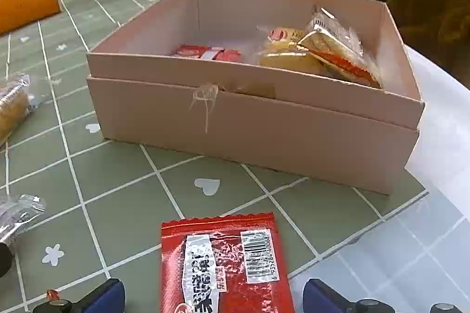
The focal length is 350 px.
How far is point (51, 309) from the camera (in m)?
0.085
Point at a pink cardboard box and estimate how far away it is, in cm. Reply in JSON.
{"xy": [335, 131], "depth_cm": 17.6}
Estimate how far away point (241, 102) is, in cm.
18.1
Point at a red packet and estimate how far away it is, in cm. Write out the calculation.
Position in the image: (225, 277)
Opposite edges: (161, 288), (287, 276)
Apparent span = √((287 - 161)² + (288 - 276)²) = 127 px
Actual span ≈ 6.1 cm
Distance = focal length × actual span / apparent span = 350 × 6.1 / 127 = 16.8 cm
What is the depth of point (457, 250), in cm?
17.0
